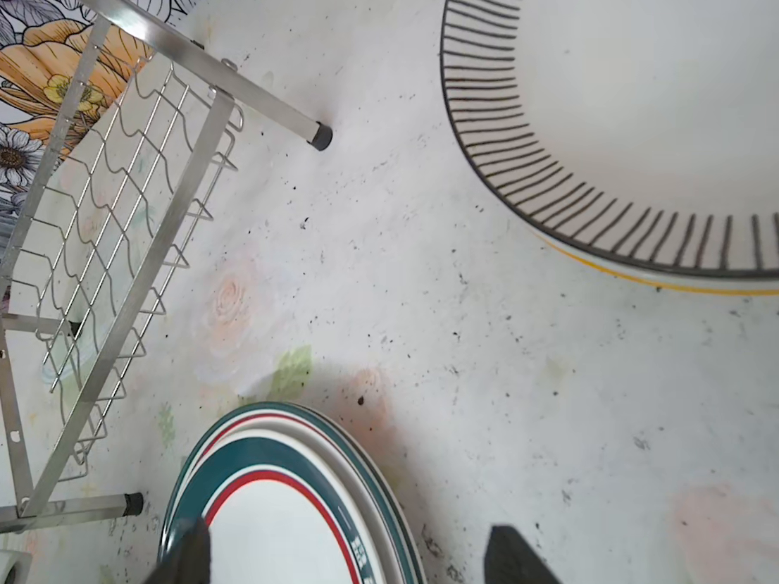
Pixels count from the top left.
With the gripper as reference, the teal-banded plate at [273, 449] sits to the left.
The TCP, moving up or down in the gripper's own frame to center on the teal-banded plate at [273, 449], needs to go 10.3 centimetres down.
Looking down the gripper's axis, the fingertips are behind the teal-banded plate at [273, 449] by 13.0 centimetres.
